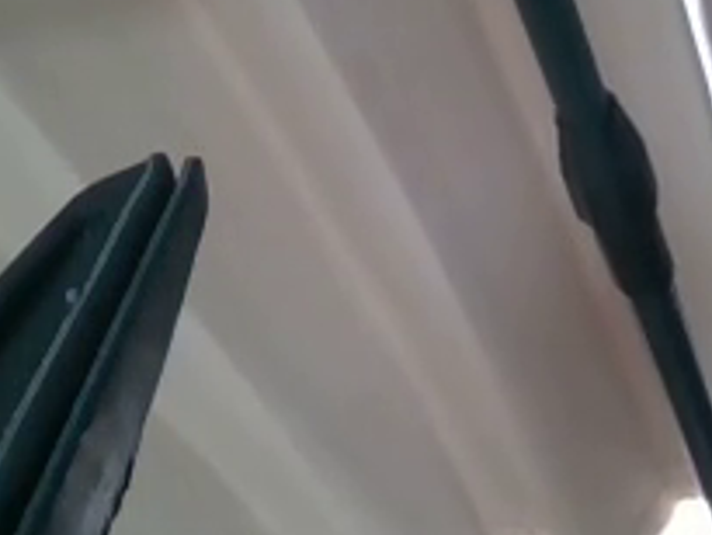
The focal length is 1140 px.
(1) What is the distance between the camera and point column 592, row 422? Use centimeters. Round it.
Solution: 100
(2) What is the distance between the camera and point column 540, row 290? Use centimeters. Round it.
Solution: 89
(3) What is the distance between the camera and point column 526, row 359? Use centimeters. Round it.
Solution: 91
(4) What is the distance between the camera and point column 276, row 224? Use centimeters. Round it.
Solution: 80
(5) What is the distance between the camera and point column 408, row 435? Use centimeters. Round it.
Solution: 99
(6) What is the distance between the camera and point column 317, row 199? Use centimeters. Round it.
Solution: 80
